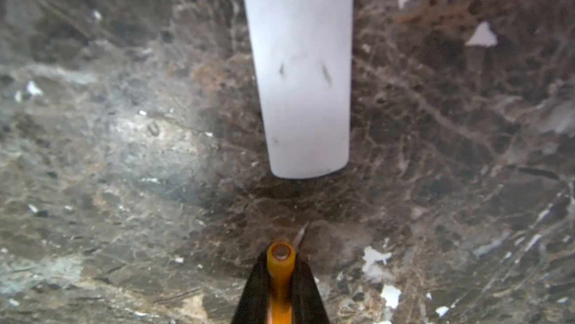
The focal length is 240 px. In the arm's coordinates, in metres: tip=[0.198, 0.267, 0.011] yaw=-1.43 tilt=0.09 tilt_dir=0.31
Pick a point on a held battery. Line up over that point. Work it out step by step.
Held battery: at (280, 253)
Going straight down, the gripper lands at: (274, 276)
Error right in the picture ~ 0.002 m
Error up in the picture ~ 0.013 m
Picture right, in the arm's axes = (cos(yaw), sin(yaw)) = (cos(-1.43), sin(-1.43)) = (0.140, -0.990)
Picture up, in the arm's axes = (-sin(yaw), cos(yaw)) = (0.990, 0.140)
Move = error right * picture right + error up * picture up = 0.002 * (0.140, -0.990) + 0.013 * (0.990, 0.140) = (0.013, 0.000) m
Goal = tip + move = (0.198, 0.267) + (0.013, 0.000) = (0.211, 0.267) m
Length of the move = sqrt(0.013**2 + 0.000**2) = 0.013 m
Lined up already (within 0.02 m)? 0.013 < 0.02, so yes
